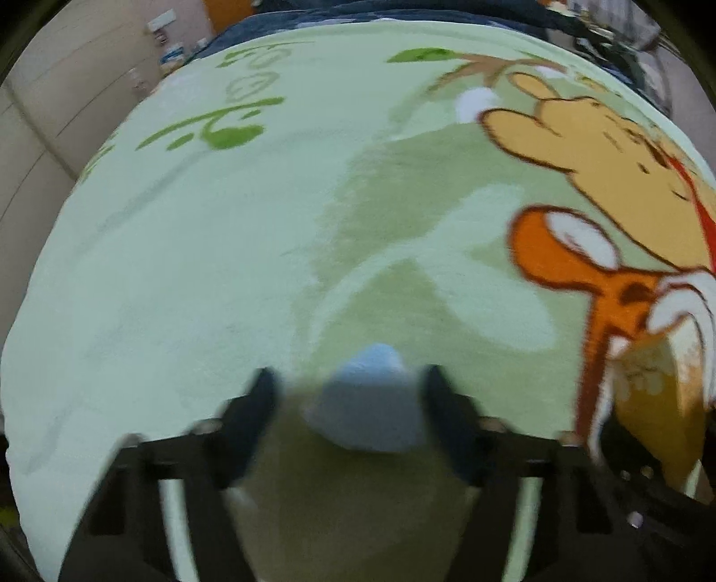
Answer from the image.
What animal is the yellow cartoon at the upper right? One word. Bear
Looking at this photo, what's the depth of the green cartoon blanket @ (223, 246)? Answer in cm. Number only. 13.7
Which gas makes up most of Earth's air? Nitrogen
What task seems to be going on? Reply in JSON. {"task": "gripping a small pale blue object"}
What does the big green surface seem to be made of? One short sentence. It seems to be made of soft fabric.
